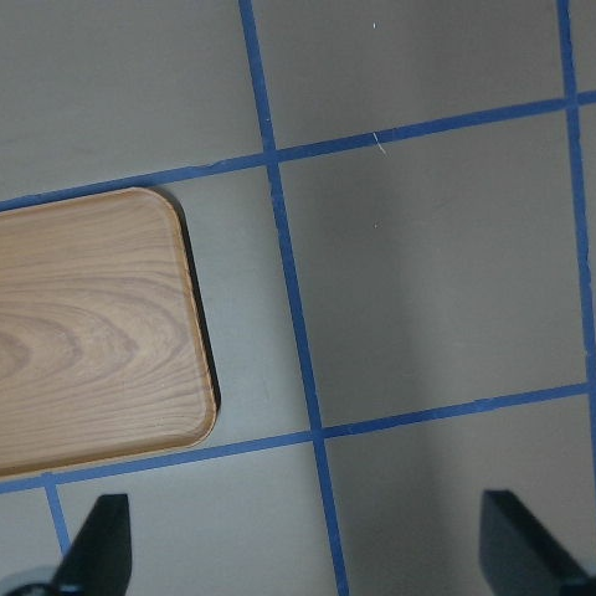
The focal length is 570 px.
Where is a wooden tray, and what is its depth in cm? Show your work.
Location: (27, 338)
Edges: (2, 212), (45, 467)
Apparent size = √((45 − 2)² + (467 − 212)²) = 259 px
Physical size ≈ 22.4 cm
Depth = focal length × physical size ÷ apparent size = 570 × 22.4 ÷ 259 = 49.3 cm
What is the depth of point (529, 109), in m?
0.456
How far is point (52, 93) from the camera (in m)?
0.454
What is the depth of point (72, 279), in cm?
47.8
